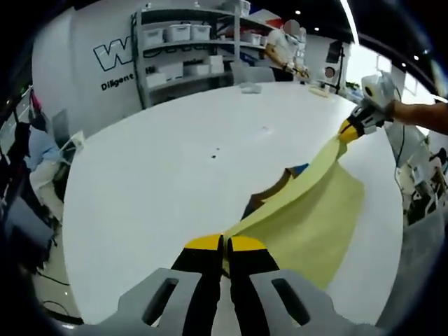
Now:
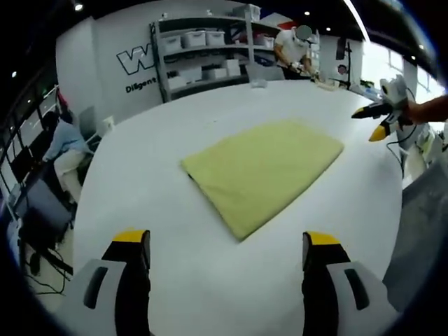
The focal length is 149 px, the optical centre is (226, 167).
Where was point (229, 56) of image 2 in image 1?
[213, 51]
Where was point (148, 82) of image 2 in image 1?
[124, 78]
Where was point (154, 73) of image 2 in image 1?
[132, 69]
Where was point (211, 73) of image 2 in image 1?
[193, 69]
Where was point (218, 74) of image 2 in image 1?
[200, 71]
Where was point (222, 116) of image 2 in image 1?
[225, 144]
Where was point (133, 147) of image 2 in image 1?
[110, 193]
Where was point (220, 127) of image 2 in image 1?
[228, 168]
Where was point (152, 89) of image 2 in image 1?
[129, 87]
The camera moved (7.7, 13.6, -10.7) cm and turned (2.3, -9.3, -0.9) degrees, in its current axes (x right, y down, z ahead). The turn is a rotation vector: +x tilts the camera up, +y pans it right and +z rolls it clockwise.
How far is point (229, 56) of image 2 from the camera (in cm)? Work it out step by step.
Same point in image 1: (213, 51)
Lens distortion: too large to triangulate
Depth by eye ≈ 238.2 cm
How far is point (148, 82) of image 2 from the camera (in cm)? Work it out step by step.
Same point in image 1: (124, 78)
Lens distortion: too large to triangulate
Depth by eye ≈ 189.2 cm
